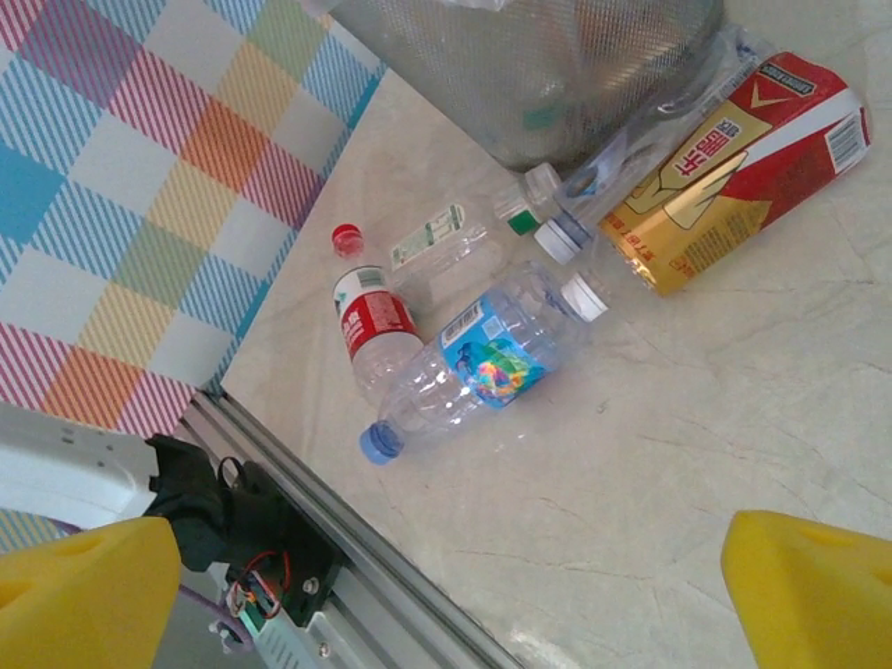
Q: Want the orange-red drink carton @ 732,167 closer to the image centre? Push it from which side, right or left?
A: right
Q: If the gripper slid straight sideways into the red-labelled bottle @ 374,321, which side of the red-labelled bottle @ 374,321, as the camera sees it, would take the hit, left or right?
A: right
